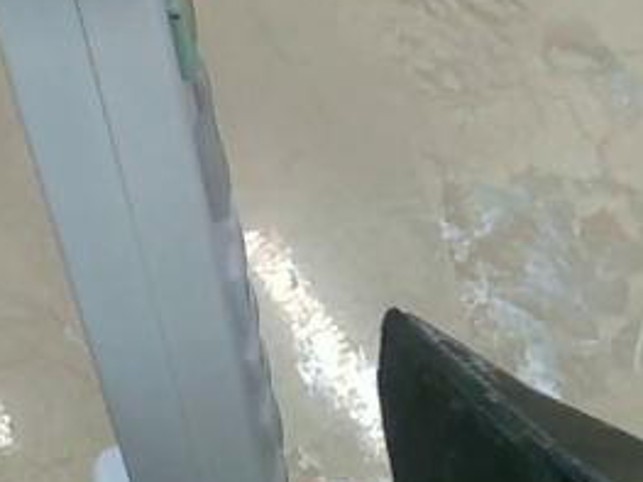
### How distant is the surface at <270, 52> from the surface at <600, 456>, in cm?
36.3 cm

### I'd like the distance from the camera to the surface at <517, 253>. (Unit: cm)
38.0 cm

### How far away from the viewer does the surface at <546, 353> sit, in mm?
360 mm

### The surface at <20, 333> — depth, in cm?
38.3 cm

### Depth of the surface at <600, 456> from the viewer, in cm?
9.5 cm

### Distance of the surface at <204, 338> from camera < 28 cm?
yes

